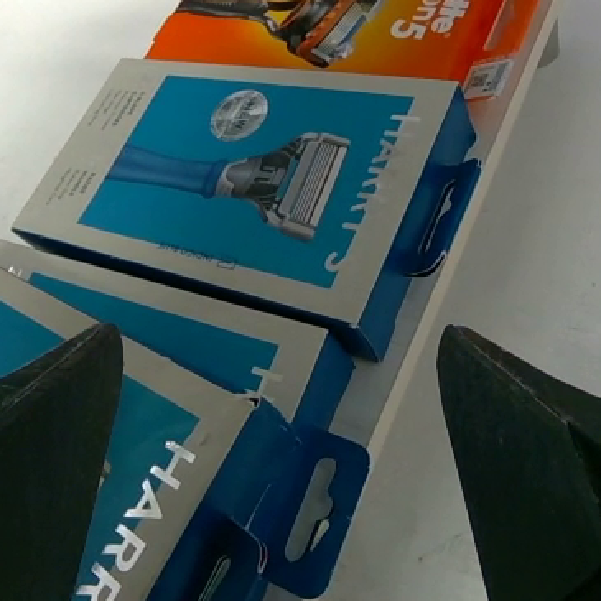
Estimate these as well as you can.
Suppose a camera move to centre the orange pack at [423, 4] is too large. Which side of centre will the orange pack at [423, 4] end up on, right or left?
left
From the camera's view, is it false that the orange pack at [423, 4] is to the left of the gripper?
yes
